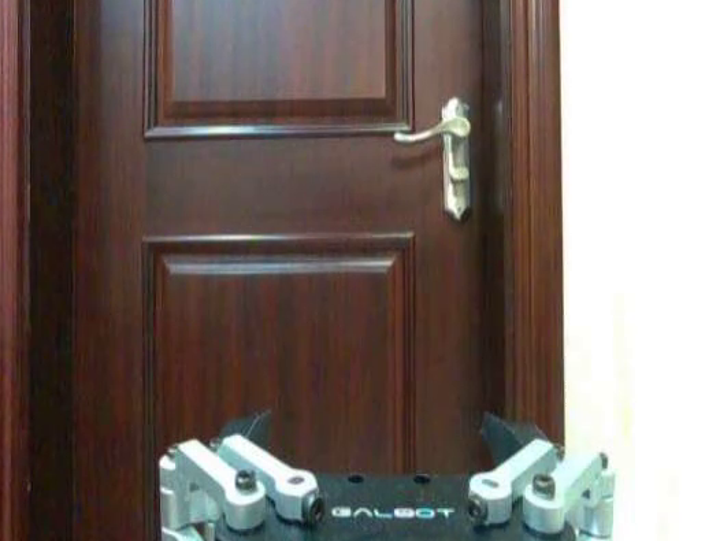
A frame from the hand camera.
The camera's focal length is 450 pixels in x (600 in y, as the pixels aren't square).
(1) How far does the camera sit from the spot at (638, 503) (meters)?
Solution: approximately 0.611 m
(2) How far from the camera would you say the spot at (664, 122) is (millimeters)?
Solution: approximately 632 mm
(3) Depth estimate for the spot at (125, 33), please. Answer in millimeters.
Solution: approximately 742 mm
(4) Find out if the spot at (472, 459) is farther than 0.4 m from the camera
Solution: yes
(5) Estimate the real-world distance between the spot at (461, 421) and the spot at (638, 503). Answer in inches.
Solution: approximately 10.0 in
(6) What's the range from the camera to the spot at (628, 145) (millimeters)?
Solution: approximately 631 mm
